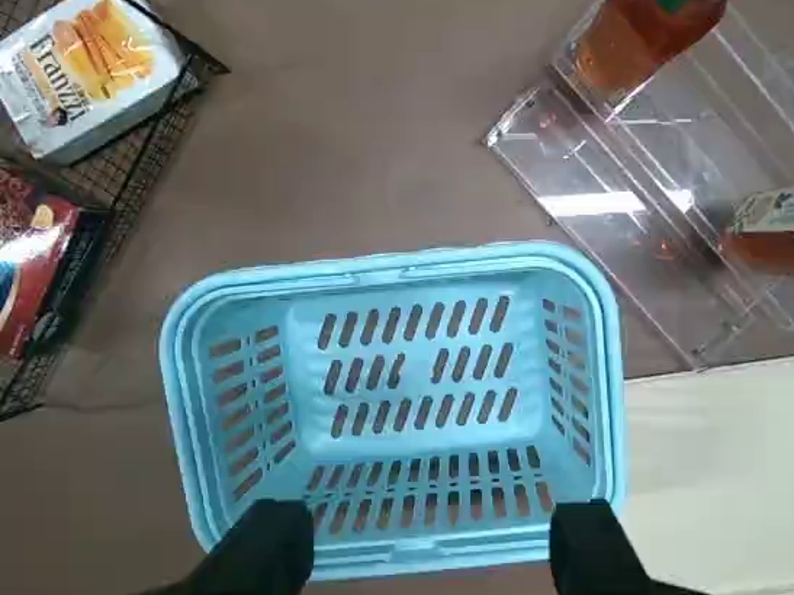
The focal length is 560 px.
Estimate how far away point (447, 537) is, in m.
0.427
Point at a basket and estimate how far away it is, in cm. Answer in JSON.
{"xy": [427, 395], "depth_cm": 57.7}
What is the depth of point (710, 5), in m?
0.306
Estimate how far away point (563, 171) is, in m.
0.546
